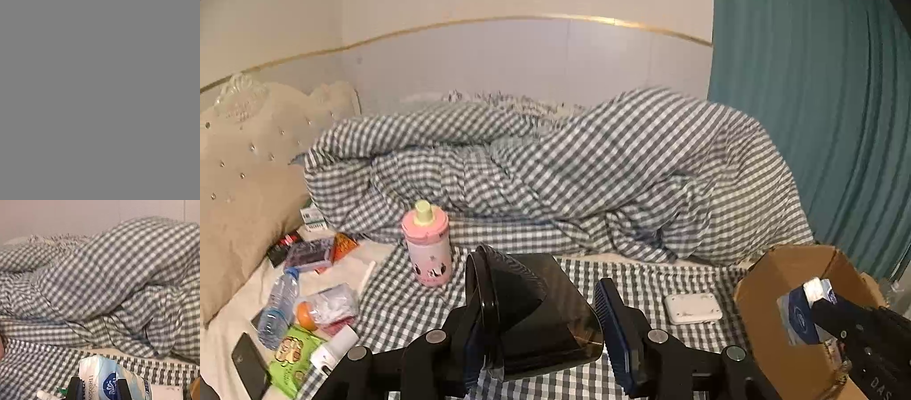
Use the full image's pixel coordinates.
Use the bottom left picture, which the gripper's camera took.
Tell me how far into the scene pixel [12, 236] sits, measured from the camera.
about 153.0 centimetres
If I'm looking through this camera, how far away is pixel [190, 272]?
about 49.7 centimetres
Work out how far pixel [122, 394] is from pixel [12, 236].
about 168.8 centimetres
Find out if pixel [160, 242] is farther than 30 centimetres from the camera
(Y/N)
Y
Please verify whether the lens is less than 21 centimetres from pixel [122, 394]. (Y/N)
Y
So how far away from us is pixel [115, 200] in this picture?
about 122.6 centimetres
